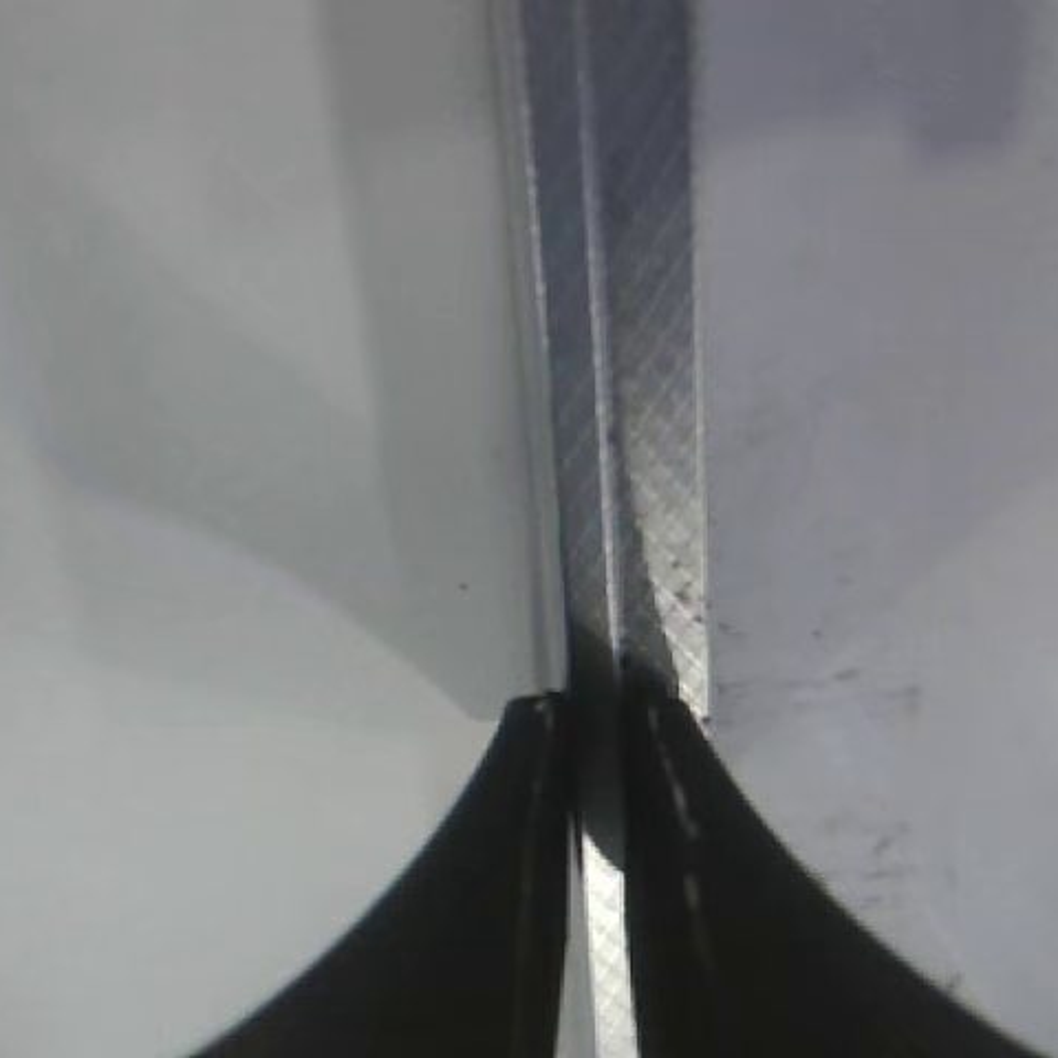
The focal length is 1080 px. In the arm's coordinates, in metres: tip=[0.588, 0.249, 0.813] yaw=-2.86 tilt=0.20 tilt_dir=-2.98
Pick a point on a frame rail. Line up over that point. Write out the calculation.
Frame rail: at (620, 441)
Going straight down, the gripper lands at: (588, 770)
Error right in the picture: about 0.002 m
Error up in the picture: about 0.041 m
Picture right, in the arm's axes = (cos(yaw), sin(yaw)) = (cos(-2.86), sin(-2.86)) = (-0.961, -0.278)
Picture up, in the arm's axes = (-sin(yaw), cos(yaw)) = (0.278, -0.961)
Move = error right * picture right + error up * picture up = 0.002 * (-0.961, -0.278) + 0.041 * (0.278, -0.961) = (0.009, -0.040) m
New position = tip + move = (0.588, 0.249) + (0.009, -0.040) = (0.597, 0.209) m
Length of the move = sqrt(0.009^2 + (-0.040)^2) = 0.041 m
Already lined up (within 0.02 m)? 0.041 >= 0.02, so no
